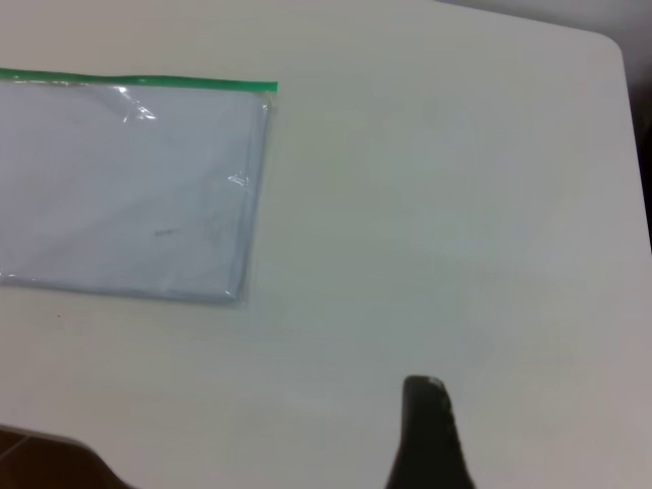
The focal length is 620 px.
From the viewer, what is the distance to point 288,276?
0.524 meters

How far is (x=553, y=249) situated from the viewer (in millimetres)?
566

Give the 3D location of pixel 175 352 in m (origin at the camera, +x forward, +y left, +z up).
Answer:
(0.481, 0.112, -0.080)

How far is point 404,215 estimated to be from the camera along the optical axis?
569mm

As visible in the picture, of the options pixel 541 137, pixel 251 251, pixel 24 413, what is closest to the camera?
pixel 24 413

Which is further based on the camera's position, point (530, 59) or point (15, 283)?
point (530, 59)

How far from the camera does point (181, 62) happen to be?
2.098ft

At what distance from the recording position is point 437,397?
11.8 cm

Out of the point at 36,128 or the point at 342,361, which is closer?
the point at 342,361

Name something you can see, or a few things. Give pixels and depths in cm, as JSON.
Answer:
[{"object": "bag", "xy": [122, 193], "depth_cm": 55.0}]

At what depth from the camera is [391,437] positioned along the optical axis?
1.522ft

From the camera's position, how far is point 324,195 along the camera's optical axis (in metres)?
0.571

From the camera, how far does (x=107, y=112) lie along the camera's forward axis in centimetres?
59.4

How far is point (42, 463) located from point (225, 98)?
0.365m

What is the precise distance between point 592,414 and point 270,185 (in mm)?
330

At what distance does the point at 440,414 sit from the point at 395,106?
56.1 cm

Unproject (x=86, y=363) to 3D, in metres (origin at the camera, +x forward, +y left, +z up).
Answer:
(0.471, 0.177, -0.086)

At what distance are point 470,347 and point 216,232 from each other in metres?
0.235
